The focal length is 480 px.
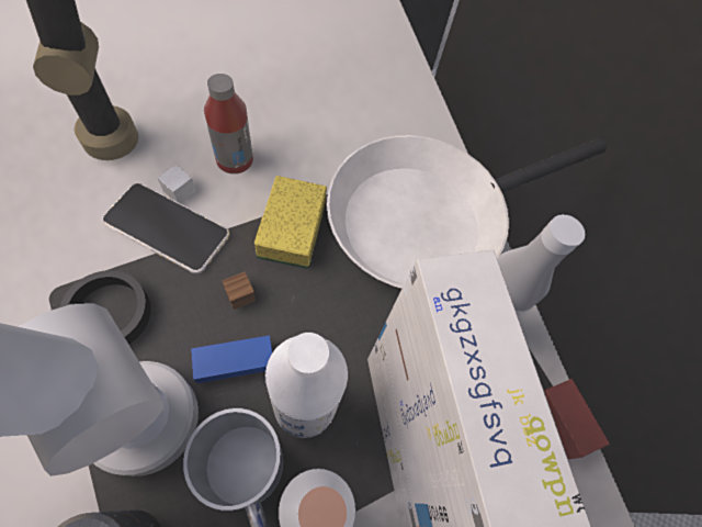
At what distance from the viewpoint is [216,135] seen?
1.997 ft

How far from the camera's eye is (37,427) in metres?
0.301

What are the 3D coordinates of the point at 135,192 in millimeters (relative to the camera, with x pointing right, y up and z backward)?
(-286, 94, -636)

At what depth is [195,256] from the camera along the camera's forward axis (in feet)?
1.982

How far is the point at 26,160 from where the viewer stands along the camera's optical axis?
65.4 centimetres

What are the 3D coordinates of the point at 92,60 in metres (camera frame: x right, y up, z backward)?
(-0.297, 0.233, -0.551)

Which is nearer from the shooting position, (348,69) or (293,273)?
(293,273)

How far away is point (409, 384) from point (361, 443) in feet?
0.566

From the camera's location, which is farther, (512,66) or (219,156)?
(512,66)

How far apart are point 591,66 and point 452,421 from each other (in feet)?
2.260

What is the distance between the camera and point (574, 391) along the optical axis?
1.768ft

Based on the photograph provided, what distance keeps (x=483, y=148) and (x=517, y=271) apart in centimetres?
74.5

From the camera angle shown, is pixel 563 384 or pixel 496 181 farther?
pixel 496 181

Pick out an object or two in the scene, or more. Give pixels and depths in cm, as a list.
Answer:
- phone [167, 227]: 61.8 cm
- block [574, 421]: 52.4 cm
- sponge [291, 222]: 60.3 cm
- bottle [228, 125]: 59.1 cm

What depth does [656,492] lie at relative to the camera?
79.5 cm

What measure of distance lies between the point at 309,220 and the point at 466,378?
35.4cm

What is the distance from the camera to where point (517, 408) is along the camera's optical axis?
0.971 feet

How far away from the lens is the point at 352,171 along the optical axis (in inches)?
26.09
